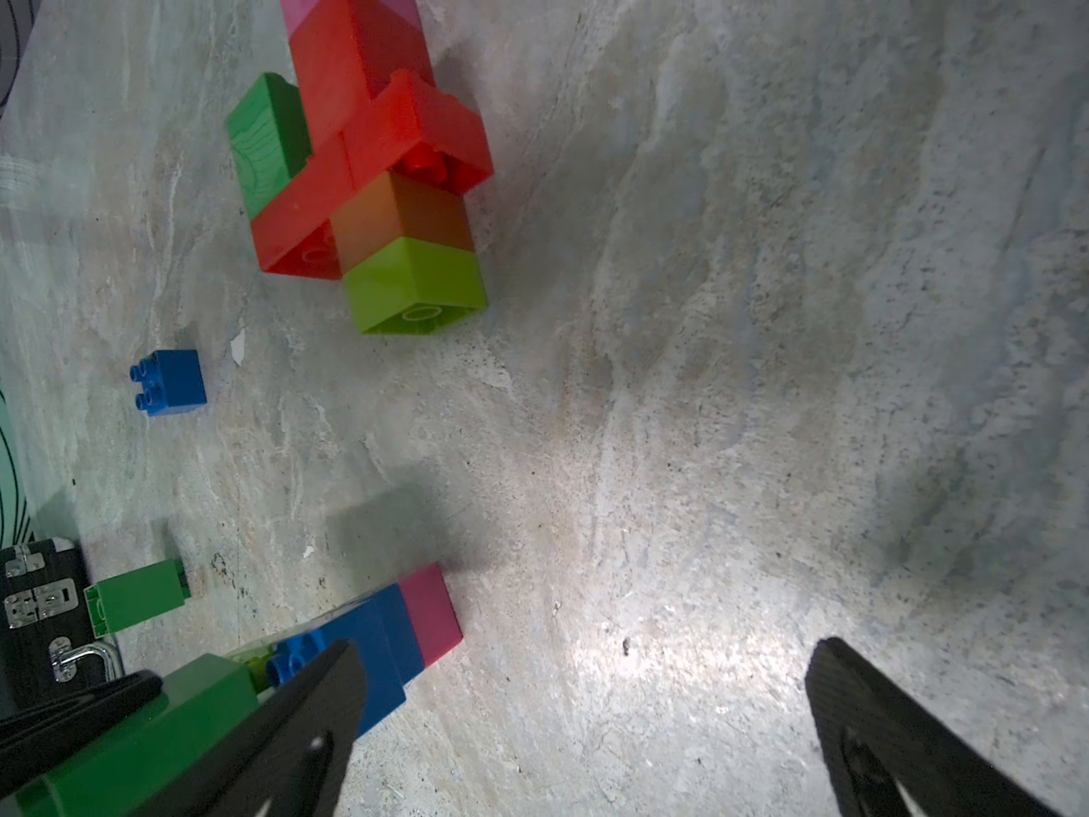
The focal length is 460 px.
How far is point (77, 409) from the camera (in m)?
0.402
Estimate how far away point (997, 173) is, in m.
0.097
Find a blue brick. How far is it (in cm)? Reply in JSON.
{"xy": [170, 378], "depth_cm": 26.8}
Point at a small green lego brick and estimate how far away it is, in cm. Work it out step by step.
Pixel: (415, 287)
Edge pixels: (348, 300), (478, 271)
Size in pixels = sqrt((478 - 348)**2 + (300 - 271)**2) = 133 px
Real size ~ 4.4 cm
Depth = focal length * real size / size in pixels = 460 * 4.4 / 133 = 15.2 cm
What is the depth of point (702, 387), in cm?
13.1
